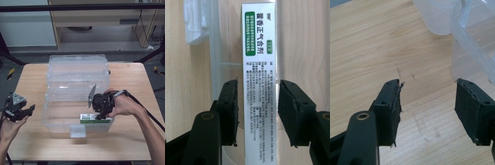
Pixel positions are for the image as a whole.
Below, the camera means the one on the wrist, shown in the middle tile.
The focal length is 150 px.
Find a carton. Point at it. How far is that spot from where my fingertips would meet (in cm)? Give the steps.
Where the fingertips would meet: pixel (257, 91), depth ~ 11.2 cm
Carton: pixel (258, 85), depth ~ 12.5 cm
Ahead = object depth - fingertip depth = 12.5 - 11.2 = 1.3 cm
Right of the fingertips ~ 0.2 cm
Down from the fingertips ~ -0.4 cm
Total distance = sqrt(ahead**2 + right**2 + down**2) = sqrt(1.3**2 + 0.2**2 + (-0.4)**2) = 1.4 cm
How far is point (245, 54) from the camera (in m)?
0.124
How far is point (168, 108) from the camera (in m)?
0.220
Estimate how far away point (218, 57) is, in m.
0.218
